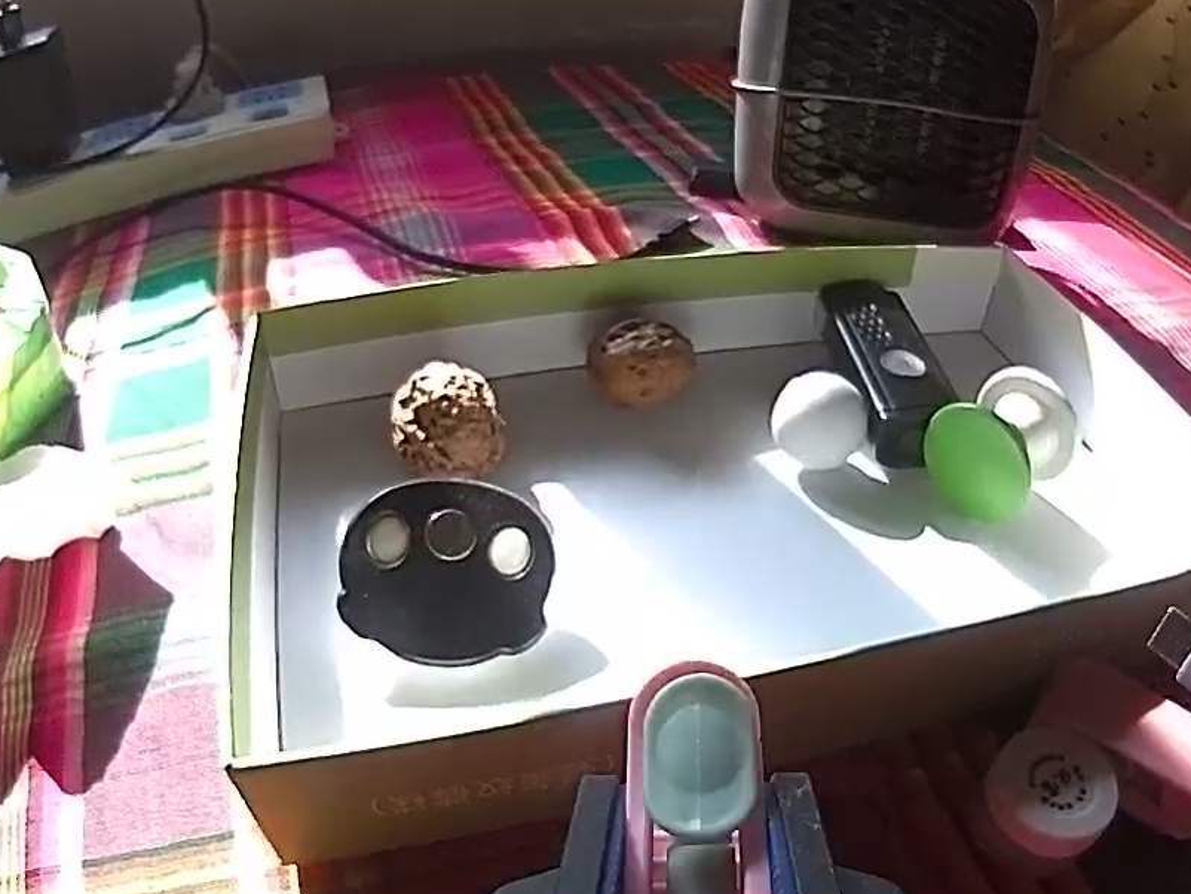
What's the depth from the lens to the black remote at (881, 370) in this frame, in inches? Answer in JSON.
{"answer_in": 9.6}
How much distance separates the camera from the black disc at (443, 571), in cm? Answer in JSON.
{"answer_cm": 18.6}
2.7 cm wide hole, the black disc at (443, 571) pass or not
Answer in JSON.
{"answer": false}
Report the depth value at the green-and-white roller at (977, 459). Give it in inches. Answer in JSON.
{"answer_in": 8.7}
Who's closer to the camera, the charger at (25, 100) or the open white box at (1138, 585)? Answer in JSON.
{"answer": "open white box"}
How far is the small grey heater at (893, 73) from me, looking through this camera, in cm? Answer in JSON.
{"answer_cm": 29.1}
